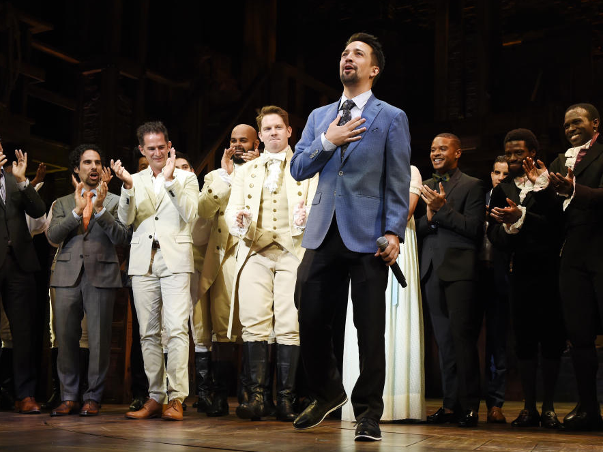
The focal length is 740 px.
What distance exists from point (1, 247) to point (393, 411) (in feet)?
9.02

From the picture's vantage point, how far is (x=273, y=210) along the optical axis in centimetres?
456

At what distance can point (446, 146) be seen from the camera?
15.6 ft

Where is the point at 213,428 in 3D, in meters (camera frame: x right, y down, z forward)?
(-0.43, 1.00, 3.67)

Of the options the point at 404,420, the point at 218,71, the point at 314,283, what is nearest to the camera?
the point at 314,283

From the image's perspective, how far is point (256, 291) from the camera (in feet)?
14.7

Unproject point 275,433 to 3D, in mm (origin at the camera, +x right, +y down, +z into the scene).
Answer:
(-119, 942, 3372)

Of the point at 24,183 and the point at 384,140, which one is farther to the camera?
the point at 24,183

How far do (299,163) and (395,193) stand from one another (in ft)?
1.46

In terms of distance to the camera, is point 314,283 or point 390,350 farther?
point 390,350

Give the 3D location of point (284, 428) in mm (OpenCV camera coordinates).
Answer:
(-83, 1001, 3670)

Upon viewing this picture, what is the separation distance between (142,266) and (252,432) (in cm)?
150

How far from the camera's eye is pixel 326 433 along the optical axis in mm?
3372

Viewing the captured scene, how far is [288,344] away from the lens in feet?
14.6

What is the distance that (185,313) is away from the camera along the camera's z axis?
4495 millimetres

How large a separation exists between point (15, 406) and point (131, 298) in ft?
3.87

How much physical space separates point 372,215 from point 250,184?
1558 mm

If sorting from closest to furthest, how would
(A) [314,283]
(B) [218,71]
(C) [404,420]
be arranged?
(A) [314,283], (C) [404,420], (B) [218,71]

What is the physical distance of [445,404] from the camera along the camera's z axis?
4.49 meters

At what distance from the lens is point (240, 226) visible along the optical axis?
4.27 meters

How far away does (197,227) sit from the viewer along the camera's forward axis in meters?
5.17

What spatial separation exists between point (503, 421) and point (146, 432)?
234cm
